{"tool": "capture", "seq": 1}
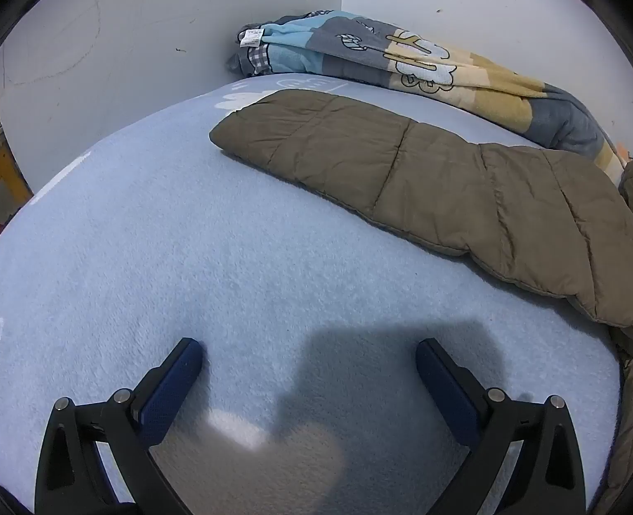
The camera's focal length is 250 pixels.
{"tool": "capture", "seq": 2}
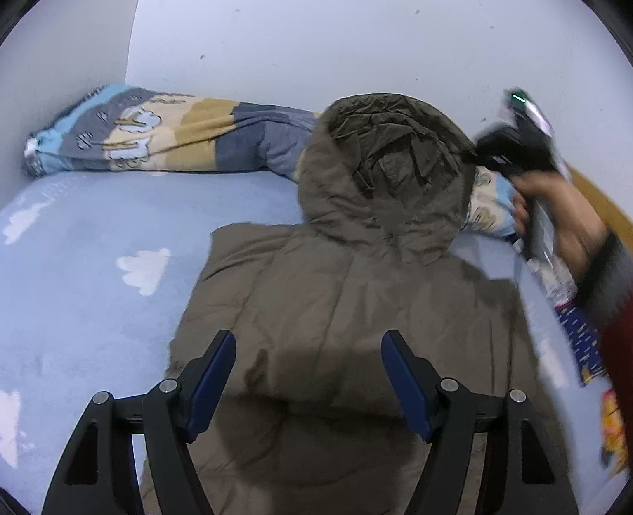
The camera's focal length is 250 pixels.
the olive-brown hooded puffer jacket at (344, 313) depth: 209 mm
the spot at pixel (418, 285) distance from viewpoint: 271 mm
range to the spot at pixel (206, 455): 126 mm
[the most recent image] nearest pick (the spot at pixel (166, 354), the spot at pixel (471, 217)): the spot at pixel (166, 354)
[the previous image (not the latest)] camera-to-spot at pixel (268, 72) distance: 453 mm
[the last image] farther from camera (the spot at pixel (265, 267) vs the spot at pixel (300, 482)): the spot at pixel (265, 267)
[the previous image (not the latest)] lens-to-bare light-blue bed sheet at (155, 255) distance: 121 mm
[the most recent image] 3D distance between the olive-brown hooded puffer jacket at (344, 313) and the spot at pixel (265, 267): 85 mm
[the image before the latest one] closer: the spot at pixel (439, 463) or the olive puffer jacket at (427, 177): the spot at pixel (439, 463)
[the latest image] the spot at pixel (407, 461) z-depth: 153 mm
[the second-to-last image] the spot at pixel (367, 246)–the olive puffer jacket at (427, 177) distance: 60 mm
